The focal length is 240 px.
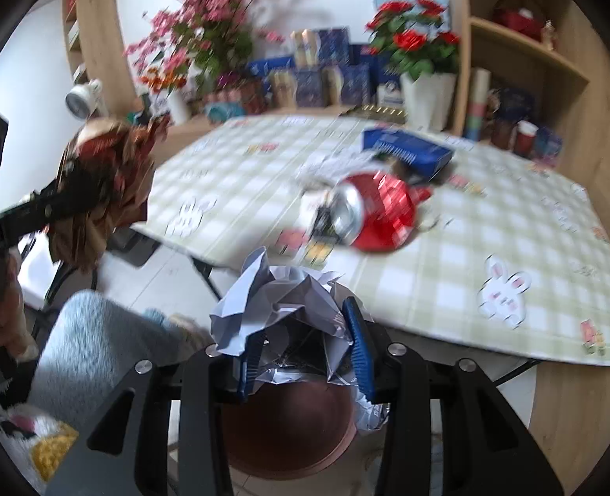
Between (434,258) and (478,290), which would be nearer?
(478,290)

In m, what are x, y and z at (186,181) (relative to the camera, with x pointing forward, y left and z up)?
(0.471, 0.260, 0.144)

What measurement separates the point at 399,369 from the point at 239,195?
15.23 inches

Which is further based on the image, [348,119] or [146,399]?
[348,119]

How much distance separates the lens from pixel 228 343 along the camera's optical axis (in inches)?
3.02

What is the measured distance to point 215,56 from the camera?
801 millimetres

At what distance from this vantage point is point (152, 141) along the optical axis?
0.16 m

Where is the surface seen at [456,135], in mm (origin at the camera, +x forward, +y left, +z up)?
(535, -430, 320)

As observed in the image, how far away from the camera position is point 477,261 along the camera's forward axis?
0.815ft

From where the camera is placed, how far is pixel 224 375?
0.226 ft

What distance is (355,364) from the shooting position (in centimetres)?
7.7

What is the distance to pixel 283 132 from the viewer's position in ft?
1.92

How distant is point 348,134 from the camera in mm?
529

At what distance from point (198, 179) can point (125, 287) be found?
86.5 centimetres

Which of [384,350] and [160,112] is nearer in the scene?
[384,350]

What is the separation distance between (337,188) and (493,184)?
1.145 ft

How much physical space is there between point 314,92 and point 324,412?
39.34 inches

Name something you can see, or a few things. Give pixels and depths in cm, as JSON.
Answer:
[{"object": "bin", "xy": [285, 434], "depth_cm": 40.2}, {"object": "checked table", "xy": [462, 245], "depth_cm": 26.8}, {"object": "crumpled white paper ball", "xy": [281, 300], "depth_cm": 8.5}, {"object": "crushed red can", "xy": [376, 214], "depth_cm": 26.5}, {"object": "paper bag", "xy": [133, 182], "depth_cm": 15.8}, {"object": "blue box", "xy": [407, 149], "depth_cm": 34.2}]
